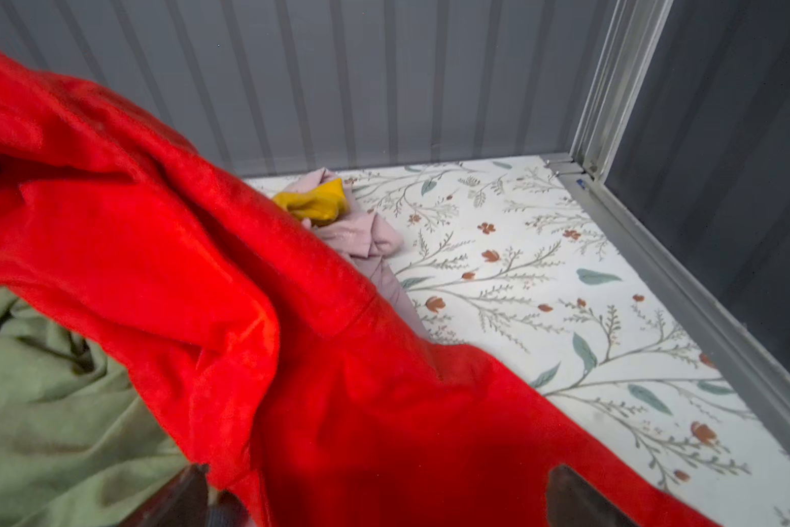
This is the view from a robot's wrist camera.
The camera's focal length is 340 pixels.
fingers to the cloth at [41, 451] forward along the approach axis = 2.9 cm
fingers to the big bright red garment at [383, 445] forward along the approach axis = 6.3 cm
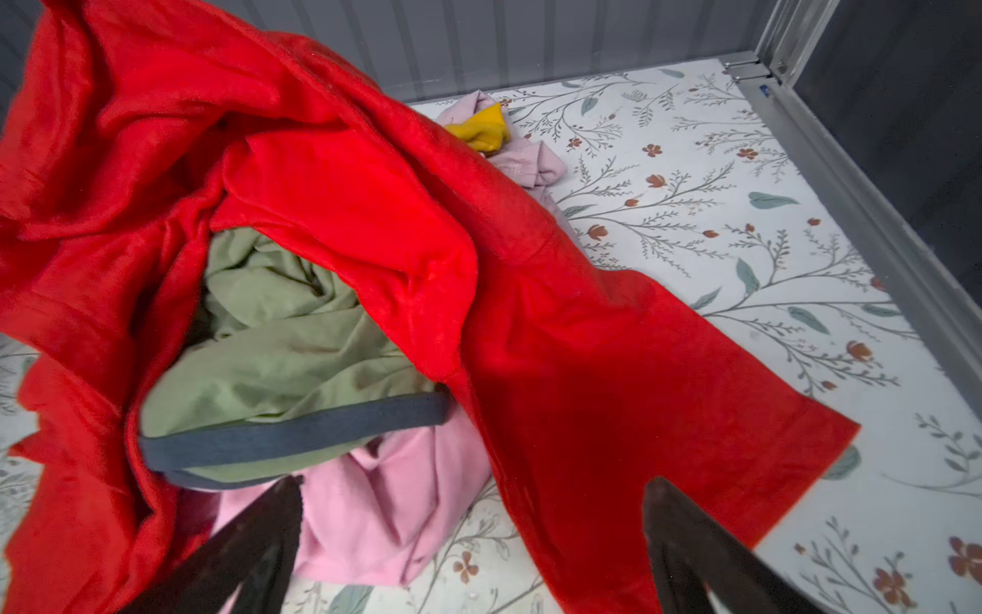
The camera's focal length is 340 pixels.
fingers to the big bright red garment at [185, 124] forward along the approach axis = 11.7 cm
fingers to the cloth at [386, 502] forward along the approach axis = 5.3 cm
